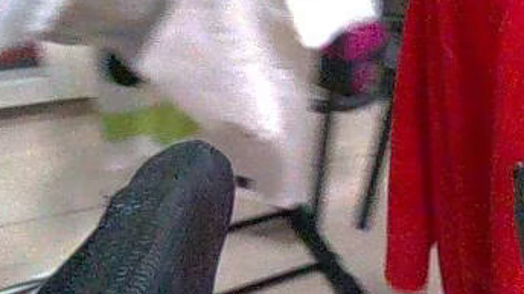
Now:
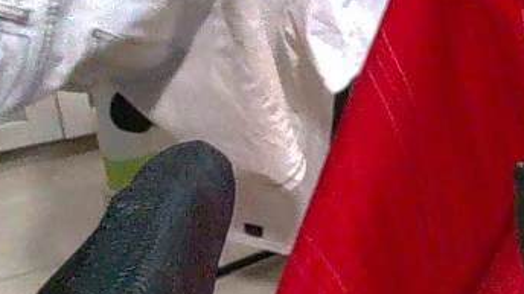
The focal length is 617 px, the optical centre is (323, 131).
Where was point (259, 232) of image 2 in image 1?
[249, 184]
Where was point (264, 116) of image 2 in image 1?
[243, 68]
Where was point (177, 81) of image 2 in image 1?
[159, 32]
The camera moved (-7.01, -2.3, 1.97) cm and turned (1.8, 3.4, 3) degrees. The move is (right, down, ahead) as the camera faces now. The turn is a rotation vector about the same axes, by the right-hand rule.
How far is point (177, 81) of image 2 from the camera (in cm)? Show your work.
In image 1: (159, 32)
Lens distortion: small
Corrected for the turn = (159, 32) rotated by (-1.8, -3.4, -3) degrees = (115, 60)
Parallax in x = 115 - 177 = -62 px
Pixels from centre = 115 - 323 = -208 px
Depth = (focal length * move right - pixels from centre * move ahead) / parallax = (617 * (-7.01) - (-208) * 1.97) / (-62) = (-4325.17 - (-409.76)) / (-62) = -3915.41 / (-62) = 63.2 cm
